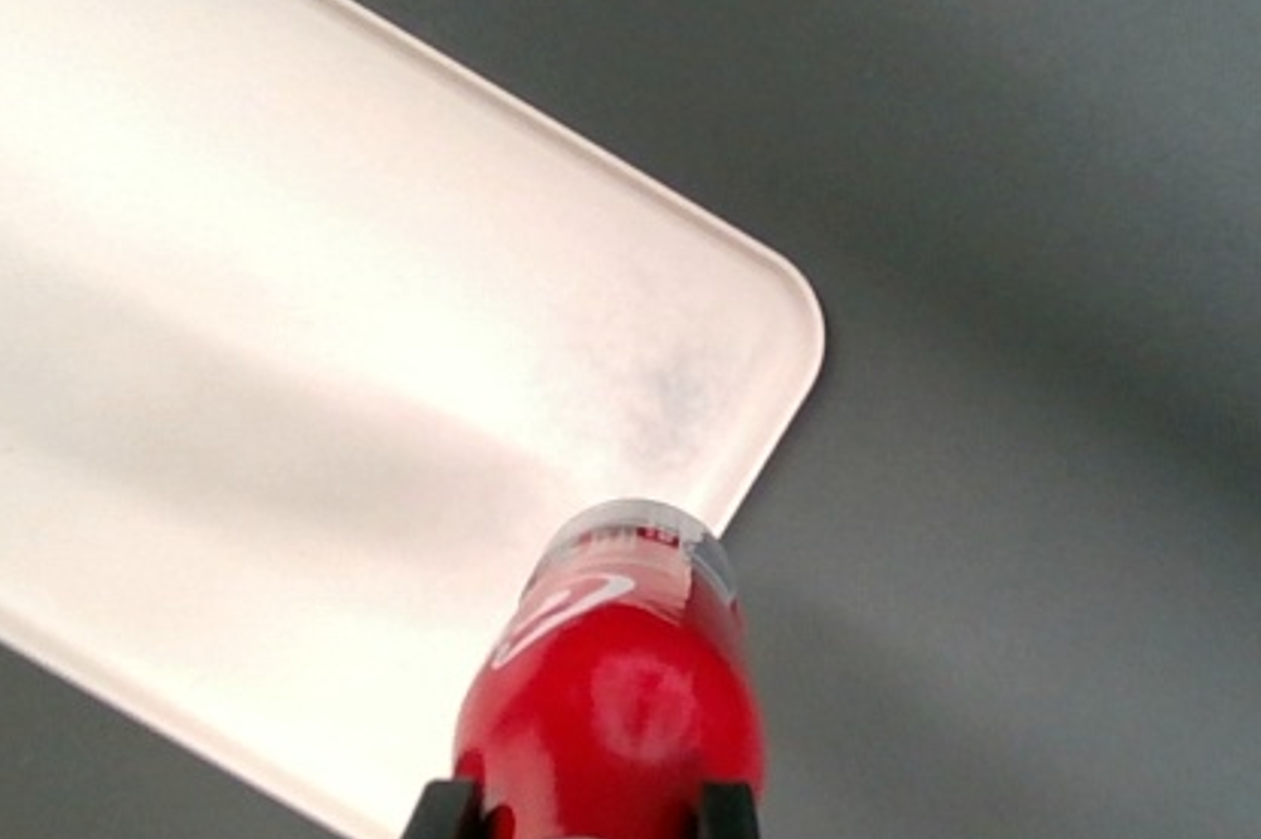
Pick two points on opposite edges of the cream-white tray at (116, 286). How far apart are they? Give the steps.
Actual size ≈ 27.0 cm
Opposite edges: (15, 646), (386, 24)
Apparent size = √((386 - 15)² + (646 - 24)²) = 724 px
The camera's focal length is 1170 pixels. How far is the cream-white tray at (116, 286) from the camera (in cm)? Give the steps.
Depth = focal length · actual size / apparent size = 1170 · 27.0 / 724 = 43.6 cm
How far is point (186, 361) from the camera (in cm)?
42.6
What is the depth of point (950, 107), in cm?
41.3
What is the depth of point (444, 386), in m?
0.426
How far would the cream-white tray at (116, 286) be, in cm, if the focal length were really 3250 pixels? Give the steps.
Depth = focal length · actual size / apparent size = 3250 · 27.0 / 724 = 121.2 cm
